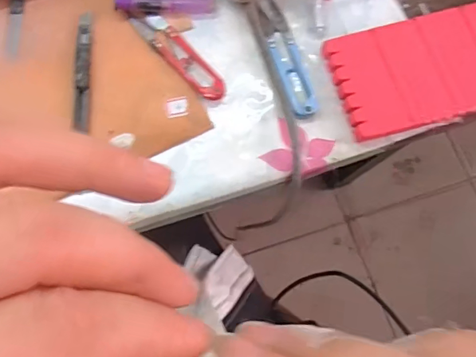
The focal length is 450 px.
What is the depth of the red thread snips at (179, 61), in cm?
33.7
